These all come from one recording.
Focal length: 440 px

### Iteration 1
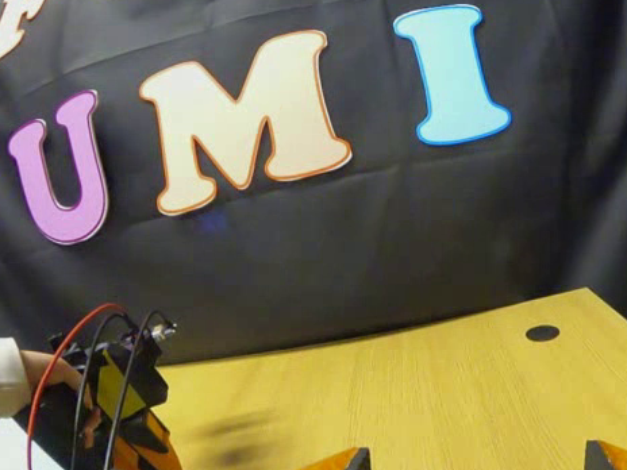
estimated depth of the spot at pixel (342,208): 76.7 centimeters
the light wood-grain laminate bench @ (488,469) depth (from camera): 36.5 centimeters
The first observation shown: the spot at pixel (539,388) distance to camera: 46.9 centimeters

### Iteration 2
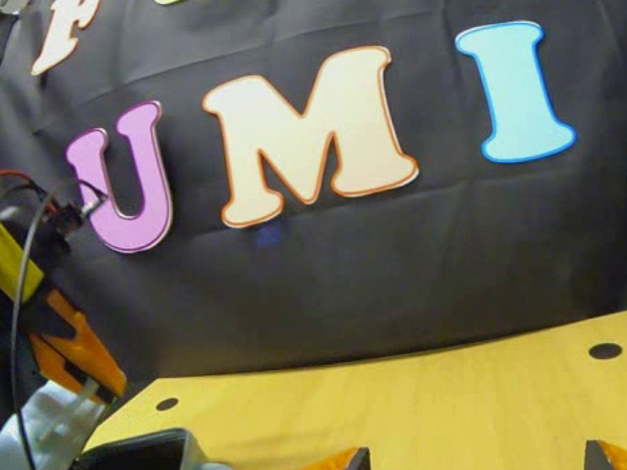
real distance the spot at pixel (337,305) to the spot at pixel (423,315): 16.3 centimeters
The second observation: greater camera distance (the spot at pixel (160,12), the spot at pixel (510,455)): The spot at pixel (160,12)

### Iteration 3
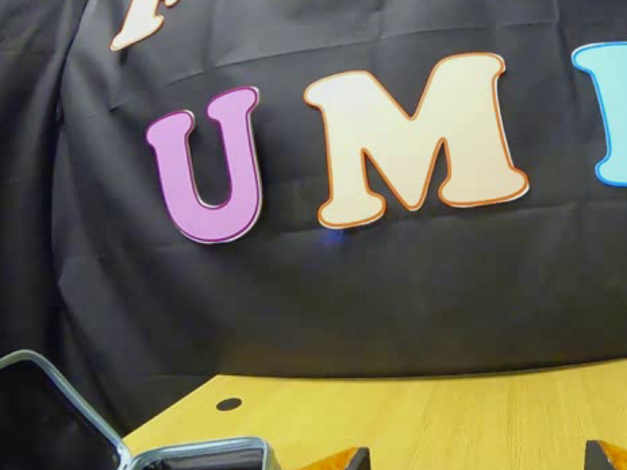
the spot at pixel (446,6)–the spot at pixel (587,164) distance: 45.5 centimeters
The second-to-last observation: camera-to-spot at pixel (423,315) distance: 76.6 centimeters

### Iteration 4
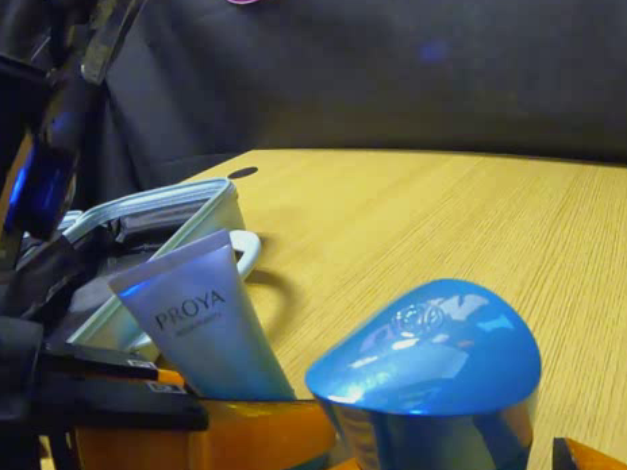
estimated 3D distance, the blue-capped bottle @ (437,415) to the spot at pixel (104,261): 52.9 centimeters
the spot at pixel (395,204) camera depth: 48.7 centimeters
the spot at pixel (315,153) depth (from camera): 77.2 centimeters
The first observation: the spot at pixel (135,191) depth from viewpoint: 81.1 centimeters
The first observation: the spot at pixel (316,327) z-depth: 81.1 centimeters

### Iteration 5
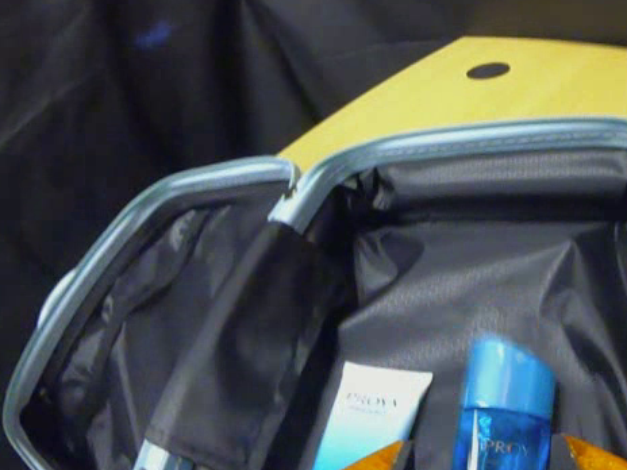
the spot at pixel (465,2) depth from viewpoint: 51.2 centimeters
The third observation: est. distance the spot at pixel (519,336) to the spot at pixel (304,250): 43.0 centimeters
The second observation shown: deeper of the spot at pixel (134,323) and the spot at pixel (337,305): The spot at pixel (134,323)
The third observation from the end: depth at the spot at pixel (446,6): 72.6 centimeters
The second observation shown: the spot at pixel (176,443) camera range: 53.5 centimeters
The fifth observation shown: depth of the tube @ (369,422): 19.5 centimeters
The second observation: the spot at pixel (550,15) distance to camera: 66.6 centimeters
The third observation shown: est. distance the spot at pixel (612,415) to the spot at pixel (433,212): 47.4 centimeters
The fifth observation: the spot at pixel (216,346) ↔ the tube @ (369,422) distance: 8.5 centimeters
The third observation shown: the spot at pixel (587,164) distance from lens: 61.4 centimeters
